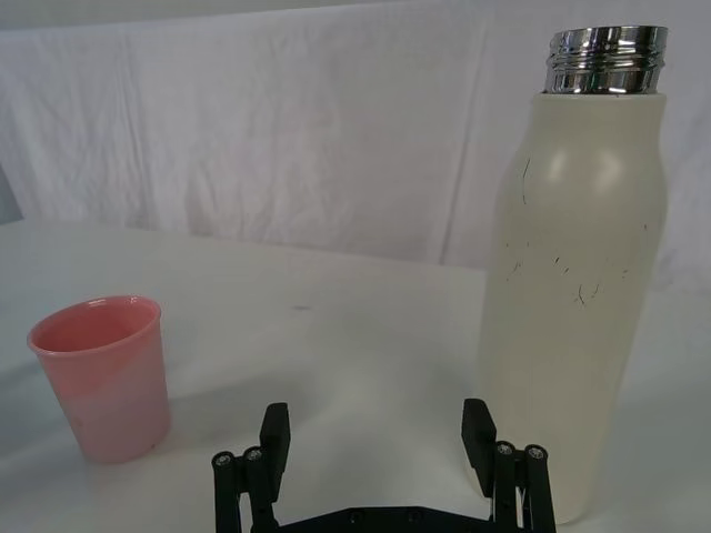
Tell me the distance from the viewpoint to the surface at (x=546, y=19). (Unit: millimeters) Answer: 477 mm
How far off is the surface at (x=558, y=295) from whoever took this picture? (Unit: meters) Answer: 0.175 m
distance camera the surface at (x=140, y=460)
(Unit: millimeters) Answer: 263 mm
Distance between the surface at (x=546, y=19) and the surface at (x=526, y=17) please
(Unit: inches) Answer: 0.8 in
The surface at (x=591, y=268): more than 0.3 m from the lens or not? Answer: Nope
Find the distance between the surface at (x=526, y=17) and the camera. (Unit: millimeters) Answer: 482 mm
